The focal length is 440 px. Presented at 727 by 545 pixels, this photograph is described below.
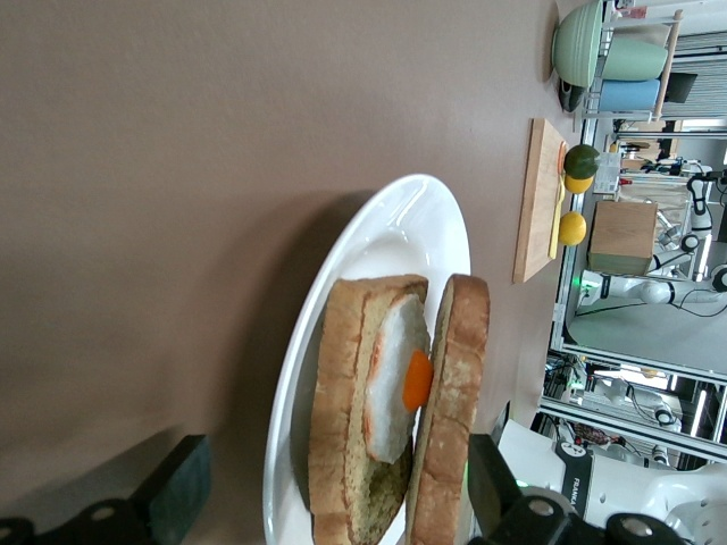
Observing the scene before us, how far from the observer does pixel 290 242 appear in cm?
19.1

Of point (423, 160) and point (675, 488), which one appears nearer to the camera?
point (423, 160)

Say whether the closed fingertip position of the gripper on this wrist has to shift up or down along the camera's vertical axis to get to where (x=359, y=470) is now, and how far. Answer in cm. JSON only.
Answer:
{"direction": "down", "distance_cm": 2.8}

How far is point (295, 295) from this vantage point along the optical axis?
201 millimetres

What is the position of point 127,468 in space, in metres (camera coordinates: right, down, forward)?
(-0.076, 0.060, 0.138)

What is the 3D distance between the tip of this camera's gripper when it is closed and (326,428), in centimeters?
2.3

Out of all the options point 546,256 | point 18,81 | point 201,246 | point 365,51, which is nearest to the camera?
point 18,81

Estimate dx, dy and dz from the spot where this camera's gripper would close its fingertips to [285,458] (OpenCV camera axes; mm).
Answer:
(-20, 6, 0)

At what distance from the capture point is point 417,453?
0.233 meters

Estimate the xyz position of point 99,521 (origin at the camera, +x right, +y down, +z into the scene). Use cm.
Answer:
(-6.2, 5.6, 10.0)

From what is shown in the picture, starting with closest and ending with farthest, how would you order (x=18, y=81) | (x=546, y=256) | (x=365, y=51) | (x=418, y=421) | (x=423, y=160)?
(x=18, y=81), (x=365, y=51), (x=418, y=421), (x=423, y=160), (x=546, y=256)

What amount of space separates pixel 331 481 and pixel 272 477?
0.051 meters

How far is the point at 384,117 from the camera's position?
0.812ft

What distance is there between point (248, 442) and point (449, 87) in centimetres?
27.6

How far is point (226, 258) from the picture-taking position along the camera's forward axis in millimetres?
161

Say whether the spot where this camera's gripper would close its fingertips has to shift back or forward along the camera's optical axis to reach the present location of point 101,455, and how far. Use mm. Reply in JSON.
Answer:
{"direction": "back", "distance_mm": 35}

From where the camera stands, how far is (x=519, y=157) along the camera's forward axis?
570 millimetres

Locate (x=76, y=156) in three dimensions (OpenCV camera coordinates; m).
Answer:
(-0.074, -0.031, 0.111)

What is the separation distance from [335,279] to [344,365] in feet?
0.117

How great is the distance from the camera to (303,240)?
0.200 meters

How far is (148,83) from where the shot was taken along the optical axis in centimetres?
12.5

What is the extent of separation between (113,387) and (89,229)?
1.86 inches

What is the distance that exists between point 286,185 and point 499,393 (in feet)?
2.054

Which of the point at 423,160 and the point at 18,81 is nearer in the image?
the point at 18,81

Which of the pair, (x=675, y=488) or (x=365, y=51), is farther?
(x=675, y=488)

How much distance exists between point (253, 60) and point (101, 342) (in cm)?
10.8

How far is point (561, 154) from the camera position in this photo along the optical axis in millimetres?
796
